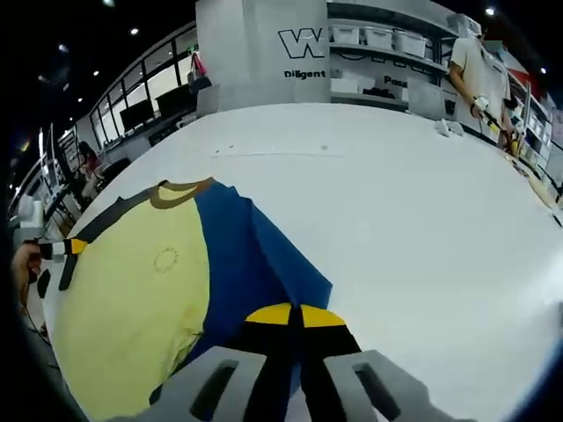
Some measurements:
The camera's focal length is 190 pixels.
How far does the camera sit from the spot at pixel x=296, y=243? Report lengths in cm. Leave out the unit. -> 17.5
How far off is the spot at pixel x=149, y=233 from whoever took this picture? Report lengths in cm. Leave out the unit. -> 19.8
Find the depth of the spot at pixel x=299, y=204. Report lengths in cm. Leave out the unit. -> 21.6
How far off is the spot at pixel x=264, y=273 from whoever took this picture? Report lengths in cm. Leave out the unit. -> 14.9
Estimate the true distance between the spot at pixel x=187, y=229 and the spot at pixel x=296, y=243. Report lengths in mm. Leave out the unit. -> 133
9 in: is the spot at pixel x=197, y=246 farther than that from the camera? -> no
